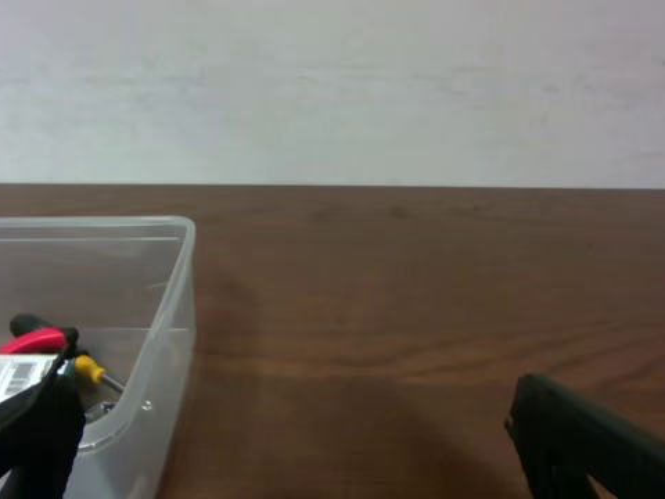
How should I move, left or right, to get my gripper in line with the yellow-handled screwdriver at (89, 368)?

I'm going with left.

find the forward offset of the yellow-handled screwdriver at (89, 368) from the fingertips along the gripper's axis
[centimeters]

Close to 17.6 cm.

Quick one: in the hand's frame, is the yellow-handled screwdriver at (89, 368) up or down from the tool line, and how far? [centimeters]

Shift 13.5 cm down.

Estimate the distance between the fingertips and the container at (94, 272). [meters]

Around 0.296 m to the container at (94, 272).

